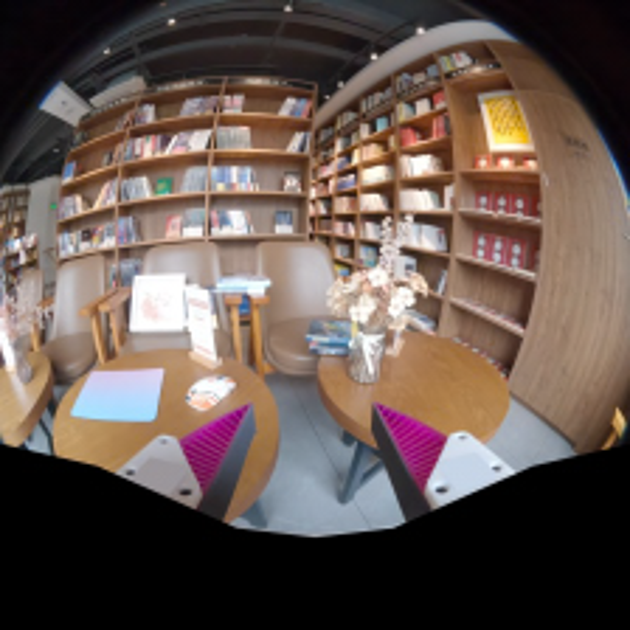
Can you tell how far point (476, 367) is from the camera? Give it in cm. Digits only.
66.7
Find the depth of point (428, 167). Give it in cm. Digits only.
179.8
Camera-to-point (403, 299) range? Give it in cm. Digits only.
46.3
